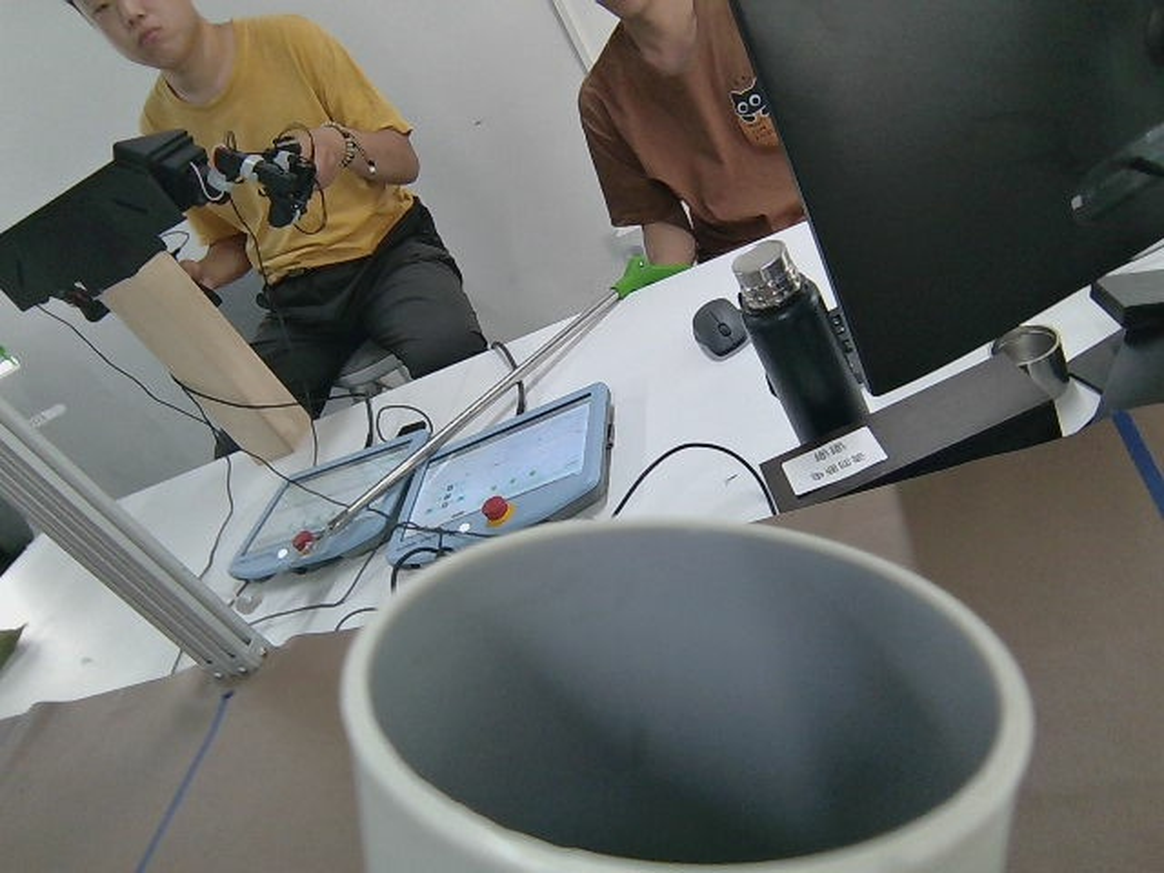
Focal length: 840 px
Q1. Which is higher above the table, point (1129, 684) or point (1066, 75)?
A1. point (1066, 75)

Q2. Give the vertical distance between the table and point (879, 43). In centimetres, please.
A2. 27.9 cm

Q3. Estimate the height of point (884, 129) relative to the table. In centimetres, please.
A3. 22.9 cm

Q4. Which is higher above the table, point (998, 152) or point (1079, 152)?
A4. point (998, 152)

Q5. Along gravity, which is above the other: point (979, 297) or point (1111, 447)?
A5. point (979, 297)

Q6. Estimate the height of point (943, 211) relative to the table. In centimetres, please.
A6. 15.4 cm

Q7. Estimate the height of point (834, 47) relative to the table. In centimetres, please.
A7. 29.1 cm

